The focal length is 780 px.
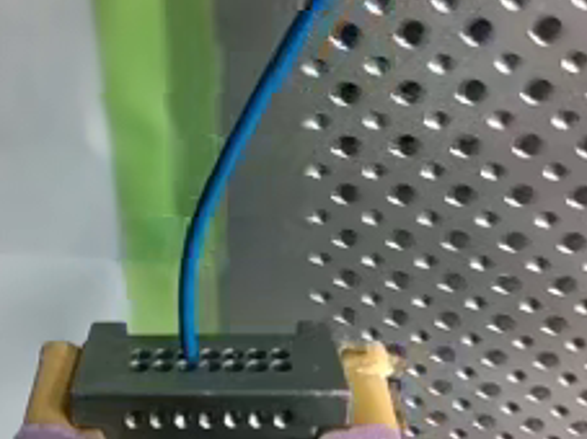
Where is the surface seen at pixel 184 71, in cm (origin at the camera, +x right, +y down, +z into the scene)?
(-3.8, -5.3, 27.6)

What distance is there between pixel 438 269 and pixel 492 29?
97 millimetres

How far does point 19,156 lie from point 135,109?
5.5 cm

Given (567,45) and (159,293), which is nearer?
(567,45)

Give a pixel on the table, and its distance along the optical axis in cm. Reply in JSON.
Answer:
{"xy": [557, 187], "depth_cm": 29.2}

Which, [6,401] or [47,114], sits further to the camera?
[6,401]

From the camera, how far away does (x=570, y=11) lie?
0.26m

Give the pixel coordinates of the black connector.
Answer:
(205, 362)

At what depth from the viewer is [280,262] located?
322mm

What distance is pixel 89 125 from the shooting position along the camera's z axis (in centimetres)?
29.1

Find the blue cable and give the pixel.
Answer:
(205, 207)

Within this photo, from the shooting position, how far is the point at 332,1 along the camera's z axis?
0.26 metres

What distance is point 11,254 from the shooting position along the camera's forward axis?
13.04 inches

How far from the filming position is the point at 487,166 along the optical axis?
11.46 inches

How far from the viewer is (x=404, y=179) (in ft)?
0.97

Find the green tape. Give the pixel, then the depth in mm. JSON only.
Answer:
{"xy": [151, 122], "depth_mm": 289}

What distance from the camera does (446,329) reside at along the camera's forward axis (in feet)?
1.09

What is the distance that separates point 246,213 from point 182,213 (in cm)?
2.6

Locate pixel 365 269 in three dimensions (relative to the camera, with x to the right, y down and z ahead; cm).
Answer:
(2.9, 2.0, 31.9)

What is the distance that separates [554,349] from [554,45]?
0.13m

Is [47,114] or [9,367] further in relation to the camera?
[9,367]
